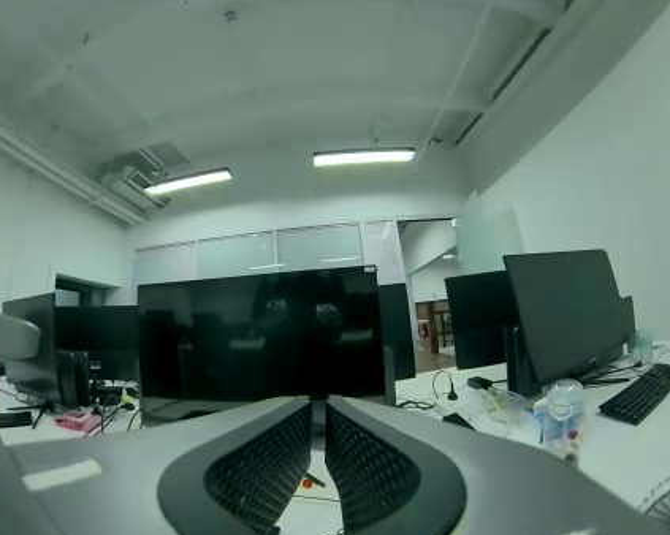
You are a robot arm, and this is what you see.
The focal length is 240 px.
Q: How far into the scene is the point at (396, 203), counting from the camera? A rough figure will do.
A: The camera is separated from the point at (396, 203) by 3.3m.
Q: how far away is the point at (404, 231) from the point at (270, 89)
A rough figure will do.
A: Measured point to point, the point at (270, 89) and the point at (404, 231) are 2.5m apart.
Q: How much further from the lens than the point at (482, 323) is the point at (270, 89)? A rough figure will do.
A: The range offset of the point at (270, 89) beyond the point at (482, 323) is 1.5m.
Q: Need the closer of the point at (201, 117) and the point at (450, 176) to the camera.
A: Measured from the camera, the closer of the point at (201, 117) and the point at (450, 176) is the point at (201, 117).
